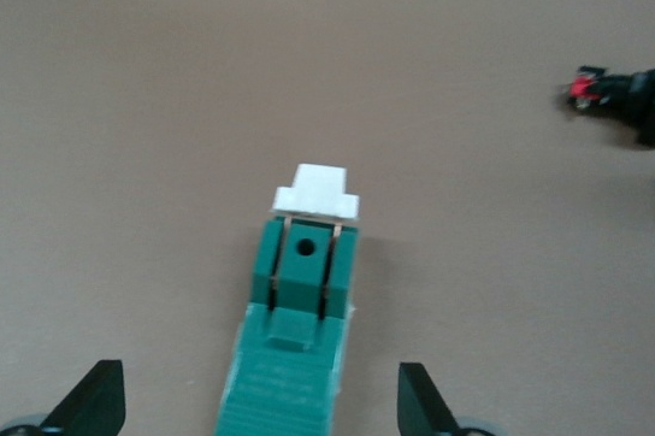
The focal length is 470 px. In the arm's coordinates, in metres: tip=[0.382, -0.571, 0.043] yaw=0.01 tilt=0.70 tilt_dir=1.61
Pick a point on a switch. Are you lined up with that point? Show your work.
Switch: pixel (294, 388)
Spot straight below the gripper: (265, 402)
Error right in the image ≈ 0.012 m
Error up in the image ≈ 0.005 m
Image right, in the arm's axes = (cos(yaw), sin(yaw)) = (cos(0.01), sin(0.01)) = (1.000, 0.010)
Image up, in the arm's axes = (-sin(yaw), cos(yaw)) = (-0.010, 1.000)
Move = error right · image right + error up · image up = 0.012 · (1.000, 0.010) + 0.005 · (-0.010, 1.000) = (0.012, 0.005) m
Goal = tip + move = (0.382, -0.571) + (0.012, 0.005) = (0.394, -0.566) m
Distance to move = √(0.012² + 0.005²) = 0.013 m
Lined up (within 0.02 m)? 0.013 < 0.02, so yes
